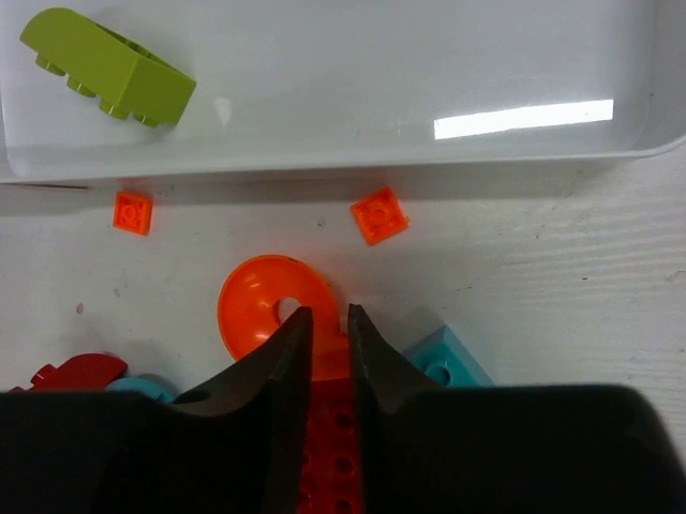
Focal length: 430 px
In image terms, is the teal brick @ [445, 365] left of the end effector? Answer yes or no.
No
Please report the distance between the fingertips and the long red brick @ [334, 439]. Tell me briefly.
4.3 cm away.
